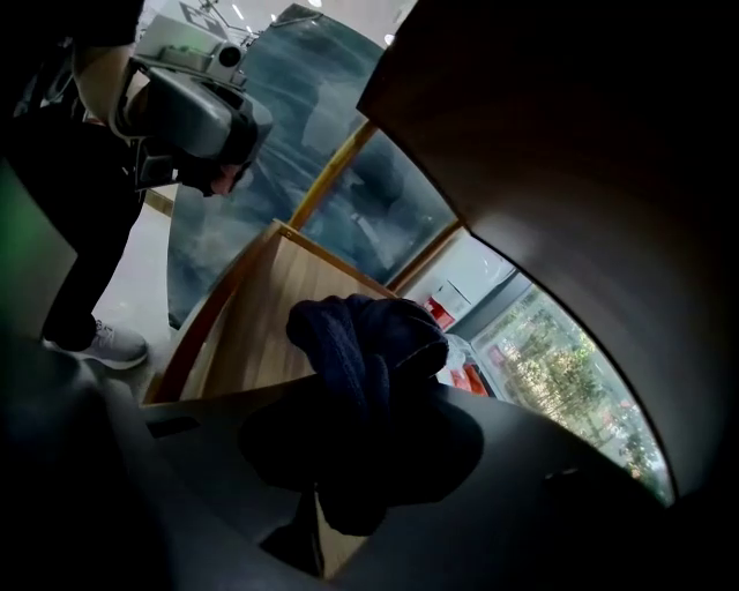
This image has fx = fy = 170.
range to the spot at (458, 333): 0.545 m.
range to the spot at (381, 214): 0.304 m.
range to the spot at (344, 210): 0.287 m.
